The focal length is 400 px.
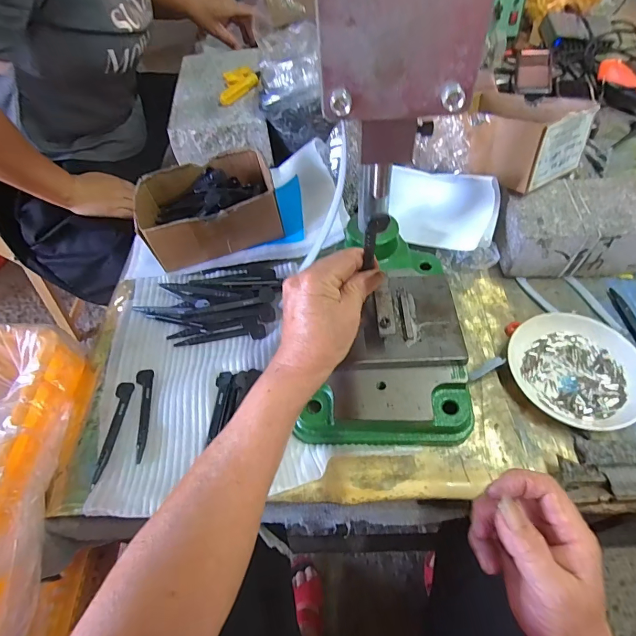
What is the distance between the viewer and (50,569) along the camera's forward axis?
0.334 metres

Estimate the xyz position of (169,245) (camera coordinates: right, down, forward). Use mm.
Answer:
(-172, -84, 461)

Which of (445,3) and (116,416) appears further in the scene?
(116,416)

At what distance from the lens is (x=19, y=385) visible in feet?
1.239

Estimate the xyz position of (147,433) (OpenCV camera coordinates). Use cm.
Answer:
(-15.9, 10.8, 37.2)

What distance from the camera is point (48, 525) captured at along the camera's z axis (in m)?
0.336

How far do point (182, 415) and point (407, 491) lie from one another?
8.50 inches

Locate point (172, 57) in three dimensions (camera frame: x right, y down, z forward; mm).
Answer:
(-756, -1350, 2060)

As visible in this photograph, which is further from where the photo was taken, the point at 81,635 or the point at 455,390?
the point at 455,390

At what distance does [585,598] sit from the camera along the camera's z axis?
22.9cm

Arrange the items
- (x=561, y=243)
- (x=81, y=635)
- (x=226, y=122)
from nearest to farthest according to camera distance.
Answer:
1. (x=81, y=635)
2. (x=561, y=243)
3. (x=226, y=122)

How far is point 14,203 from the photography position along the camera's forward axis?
2.117 feet

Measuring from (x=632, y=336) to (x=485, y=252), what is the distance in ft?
0.540

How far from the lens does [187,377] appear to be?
404mm

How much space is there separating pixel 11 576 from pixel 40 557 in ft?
0.083

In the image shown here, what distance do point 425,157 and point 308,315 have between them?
1.012 feet

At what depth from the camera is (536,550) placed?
0.776 ft

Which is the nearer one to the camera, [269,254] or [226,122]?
[269,254]

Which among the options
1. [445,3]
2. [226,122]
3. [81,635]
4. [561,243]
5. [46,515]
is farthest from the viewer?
[226,122]

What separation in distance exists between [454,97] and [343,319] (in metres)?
0.157

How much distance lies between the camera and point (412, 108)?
0.672 ft

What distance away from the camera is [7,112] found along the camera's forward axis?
53.7cm

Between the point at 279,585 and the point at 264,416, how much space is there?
0.271 m
